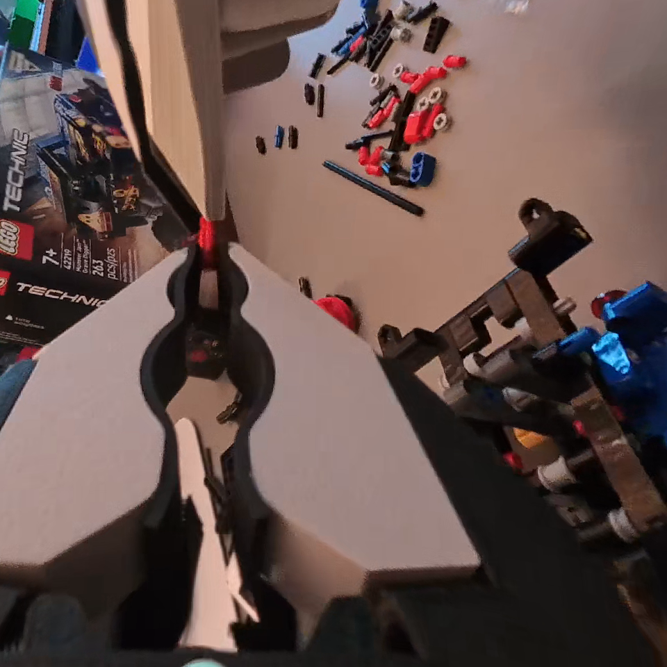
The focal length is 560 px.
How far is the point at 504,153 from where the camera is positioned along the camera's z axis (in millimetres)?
255

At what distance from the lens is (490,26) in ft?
0.893

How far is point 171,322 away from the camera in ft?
0.325

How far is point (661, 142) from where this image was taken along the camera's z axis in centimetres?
21.0

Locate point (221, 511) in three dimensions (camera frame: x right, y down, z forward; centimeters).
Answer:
(-8.0, 11.6, 36.7)

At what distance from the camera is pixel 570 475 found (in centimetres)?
16.0

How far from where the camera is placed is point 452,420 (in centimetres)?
9.0

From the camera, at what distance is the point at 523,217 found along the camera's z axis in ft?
0.584

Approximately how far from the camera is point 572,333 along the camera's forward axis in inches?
6.76

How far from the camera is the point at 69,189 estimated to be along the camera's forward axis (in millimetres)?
345
